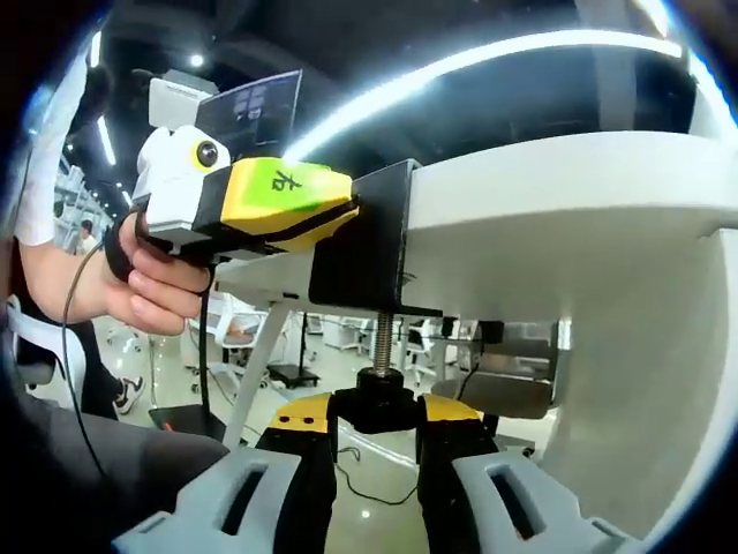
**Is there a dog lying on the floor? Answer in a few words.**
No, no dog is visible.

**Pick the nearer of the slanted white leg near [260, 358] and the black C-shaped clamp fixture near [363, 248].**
Closer: the black C-shaped clamp fixture

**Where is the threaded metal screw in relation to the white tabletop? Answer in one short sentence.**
The threaded screw is under the white tabletop.

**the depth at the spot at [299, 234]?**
3.8 inches from the camera.

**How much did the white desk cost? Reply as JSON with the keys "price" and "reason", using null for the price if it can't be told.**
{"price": null, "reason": "The photo does not show what the desk cost."}

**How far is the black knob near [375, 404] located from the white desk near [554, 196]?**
Straight line: 3.8 inches.

